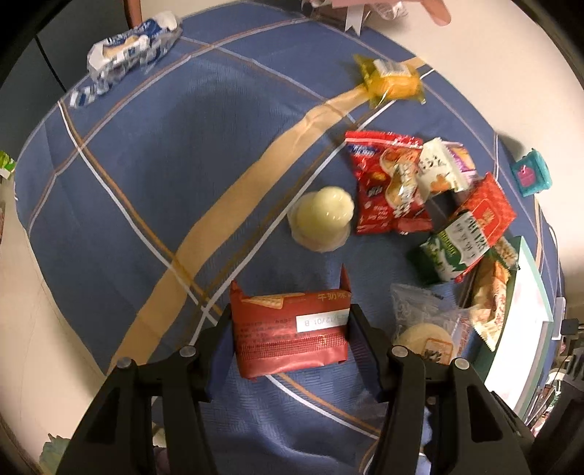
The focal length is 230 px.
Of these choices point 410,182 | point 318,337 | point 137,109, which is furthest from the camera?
point 137,109

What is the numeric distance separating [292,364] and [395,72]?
0.960 ft

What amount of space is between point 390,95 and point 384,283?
0.214 metres

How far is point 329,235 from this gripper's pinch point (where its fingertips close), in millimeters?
54

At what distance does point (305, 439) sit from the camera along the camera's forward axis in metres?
0.130

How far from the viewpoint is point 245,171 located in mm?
164

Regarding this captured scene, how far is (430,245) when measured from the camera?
0.154m

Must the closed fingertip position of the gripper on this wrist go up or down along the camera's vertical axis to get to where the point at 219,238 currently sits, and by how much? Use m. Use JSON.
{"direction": "up", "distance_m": 0.044}

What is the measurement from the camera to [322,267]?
0.160 meters

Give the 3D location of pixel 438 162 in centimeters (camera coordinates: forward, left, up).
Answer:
(17.7, -14.8, 8.8)

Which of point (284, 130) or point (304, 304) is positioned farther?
point (284, 130)

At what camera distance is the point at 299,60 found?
20.6cm

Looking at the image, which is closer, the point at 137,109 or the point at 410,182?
the point at 410,182

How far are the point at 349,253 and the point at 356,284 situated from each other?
0.024 meters

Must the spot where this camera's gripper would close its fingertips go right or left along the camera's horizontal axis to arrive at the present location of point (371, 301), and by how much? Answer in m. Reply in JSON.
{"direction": "right", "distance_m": 0.061}

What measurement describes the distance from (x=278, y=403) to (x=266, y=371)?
6.0 cm

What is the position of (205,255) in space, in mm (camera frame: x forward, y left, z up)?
(147, 59, -3)

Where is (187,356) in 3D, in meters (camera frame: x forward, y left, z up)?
(0.072, 0.039, -0.040)

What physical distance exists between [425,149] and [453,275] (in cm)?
12.6

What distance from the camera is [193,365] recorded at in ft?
0.230

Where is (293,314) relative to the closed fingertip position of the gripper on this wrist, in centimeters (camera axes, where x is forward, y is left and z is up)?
(-2.6, -0.1, 0.4)

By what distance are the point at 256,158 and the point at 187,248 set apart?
0.287ft

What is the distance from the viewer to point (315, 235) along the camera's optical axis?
15.0 cm

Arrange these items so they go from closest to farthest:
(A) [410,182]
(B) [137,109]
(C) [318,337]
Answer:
(C) [318,337]
(A) [410,182]
(B) [137,109]

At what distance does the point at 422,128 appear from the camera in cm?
21.5

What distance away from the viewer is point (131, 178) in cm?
14.7

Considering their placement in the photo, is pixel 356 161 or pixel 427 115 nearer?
pixel 356 161
